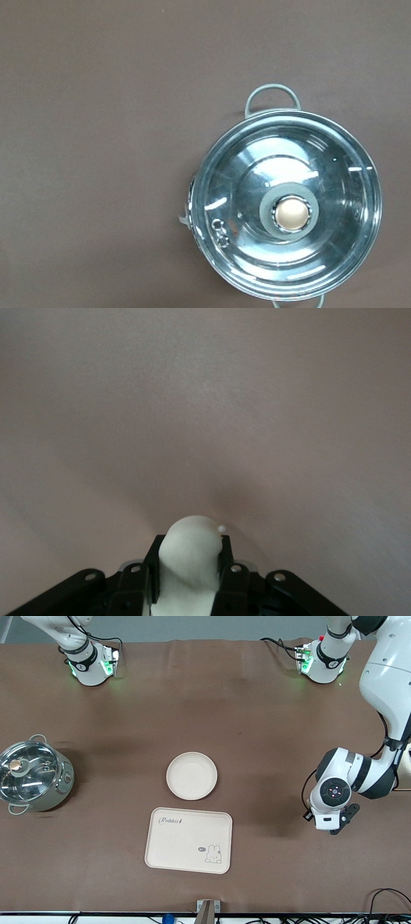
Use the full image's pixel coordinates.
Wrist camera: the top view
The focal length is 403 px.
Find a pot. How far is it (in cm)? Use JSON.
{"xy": [286, 211], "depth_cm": 45.2}
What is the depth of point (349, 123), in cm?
62.8
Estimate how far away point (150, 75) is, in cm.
60.7
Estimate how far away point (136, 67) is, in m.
0.604
